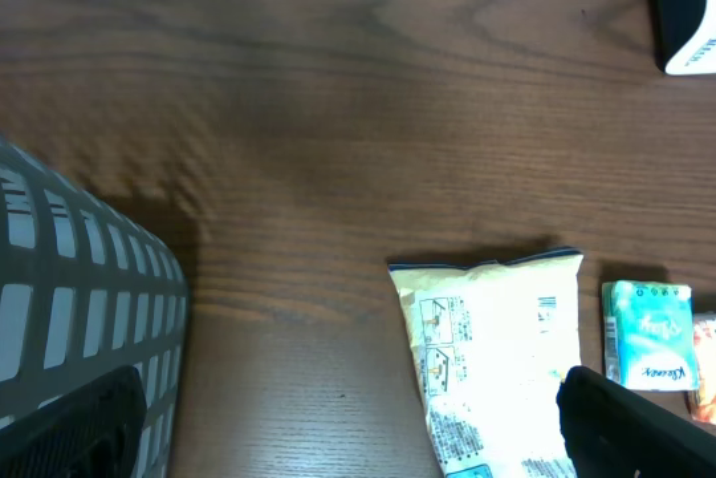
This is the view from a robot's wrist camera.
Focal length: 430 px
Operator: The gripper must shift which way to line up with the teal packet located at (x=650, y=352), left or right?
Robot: Right.
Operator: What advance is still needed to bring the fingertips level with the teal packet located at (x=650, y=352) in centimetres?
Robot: 15.7 centimetres.
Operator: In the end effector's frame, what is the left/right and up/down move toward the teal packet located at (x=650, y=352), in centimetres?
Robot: Right 20.7 centimetres and down 12.5 centimetres.
